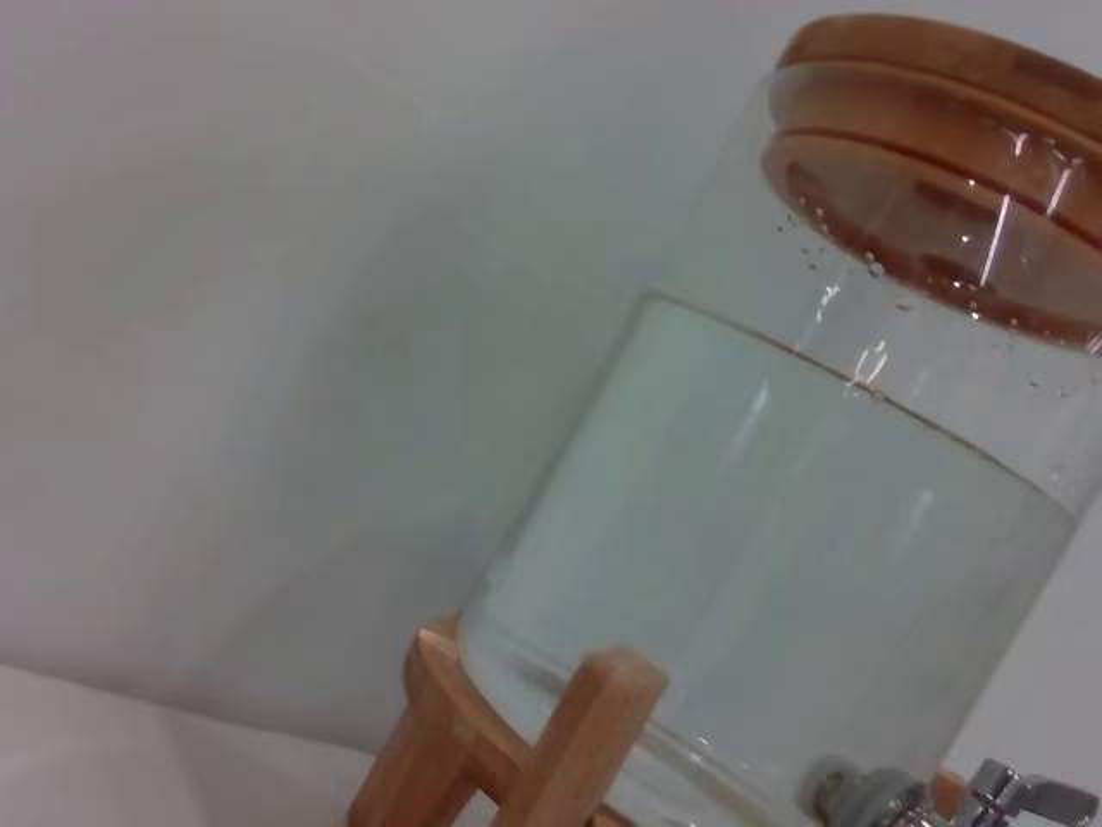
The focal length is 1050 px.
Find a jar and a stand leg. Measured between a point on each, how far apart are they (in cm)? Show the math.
Jar: pixel (823, 481), depth ≈ 27.4 cm
Stand leg: pixel (415, 788), depth ≈ 39.2 cm
Gap in the image plane ≈ 17.0 cm
Depth gap = 39.2 − 27.4 = 11.8 cm
Straight-line distance = √(gap in the image plane² + depth gap²) = √(17.0² + 11.8²) = 20.7 cm
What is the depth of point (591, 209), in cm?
45.3
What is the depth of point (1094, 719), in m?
0.69
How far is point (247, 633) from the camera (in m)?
0.45
